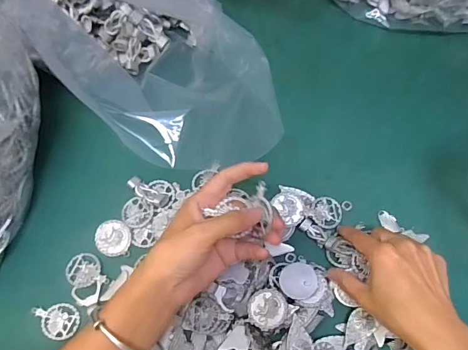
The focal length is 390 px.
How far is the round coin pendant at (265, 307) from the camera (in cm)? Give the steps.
Edge pixels: (267, 288), (267, 332)
Real size: about 4.2 cm
Size in pixels = 332 - 288 = 44 px
Distance from the camera = focal length * real size / size in pixels = 390 * 4.2 / 44 = 37.2 cm
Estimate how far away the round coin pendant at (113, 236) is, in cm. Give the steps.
Edge pixels: (112, 219), (112, 257)
Real size: about 3.9 cm
Size in pixels = 257 - 219 = 38 px
Distance from the camera = focal length * real size / size in pixels = 390 * 3.9 / 38 = 40.0 cm
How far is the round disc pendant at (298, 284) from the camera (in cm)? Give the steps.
Edge pixels: (278, 281), (318, 281)
Real size: about 4.0 cm
Size in pixels = 318 - 278 = 40 px
Distance from the camera = focal length * real size / size in pixels = 390 * 4.0 / 40 = 39.0 cm
